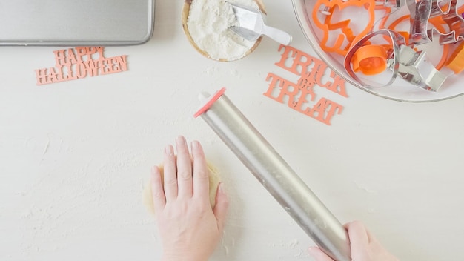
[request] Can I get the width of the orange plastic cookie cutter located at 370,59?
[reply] approximately 5.3 cm
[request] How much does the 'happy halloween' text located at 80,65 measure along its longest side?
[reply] approximately 14.2 cm
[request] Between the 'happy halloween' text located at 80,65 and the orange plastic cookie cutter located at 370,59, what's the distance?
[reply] approximately 44.1 cm
